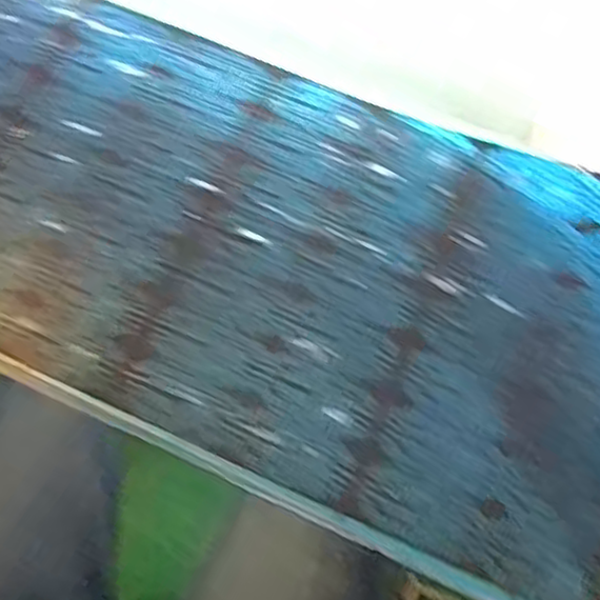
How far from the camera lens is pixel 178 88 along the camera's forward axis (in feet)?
1.55

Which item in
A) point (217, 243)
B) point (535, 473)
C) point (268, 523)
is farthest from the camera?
point (268, 523)

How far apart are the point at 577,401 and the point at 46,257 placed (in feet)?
1.06

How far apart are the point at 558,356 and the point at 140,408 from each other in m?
0.24

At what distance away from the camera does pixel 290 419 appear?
42.7 cm

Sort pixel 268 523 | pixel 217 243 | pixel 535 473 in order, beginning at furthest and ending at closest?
pixel 268 523 → pixel 217 243 → pixel 535 473

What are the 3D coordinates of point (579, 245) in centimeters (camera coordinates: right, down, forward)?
(16.6, -3.4, 43.0)

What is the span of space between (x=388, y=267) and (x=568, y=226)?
110 millimetres

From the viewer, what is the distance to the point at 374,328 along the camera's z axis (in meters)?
0.44

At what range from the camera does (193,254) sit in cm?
45.2

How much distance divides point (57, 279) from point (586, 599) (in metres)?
0.34

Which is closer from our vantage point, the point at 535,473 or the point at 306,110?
the point at 535,473

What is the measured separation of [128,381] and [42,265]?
0.09 meters

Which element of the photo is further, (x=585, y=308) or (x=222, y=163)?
(x=222, y=163)

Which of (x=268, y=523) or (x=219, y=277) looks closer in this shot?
(x=219, y=277)

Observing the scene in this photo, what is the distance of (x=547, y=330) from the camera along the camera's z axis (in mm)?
427

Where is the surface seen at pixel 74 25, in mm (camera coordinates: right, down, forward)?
(-156, -190, 479)

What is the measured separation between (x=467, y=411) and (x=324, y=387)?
8.3 centimetres

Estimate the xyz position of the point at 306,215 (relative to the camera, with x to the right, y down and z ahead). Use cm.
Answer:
(0.4, -5.6, 45.9)

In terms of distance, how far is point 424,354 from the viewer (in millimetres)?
438

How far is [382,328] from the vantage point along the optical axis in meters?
0.44

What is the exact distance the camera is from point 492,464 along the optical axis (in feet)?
1.37

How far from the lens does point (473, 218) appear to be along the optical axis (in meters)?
0.45
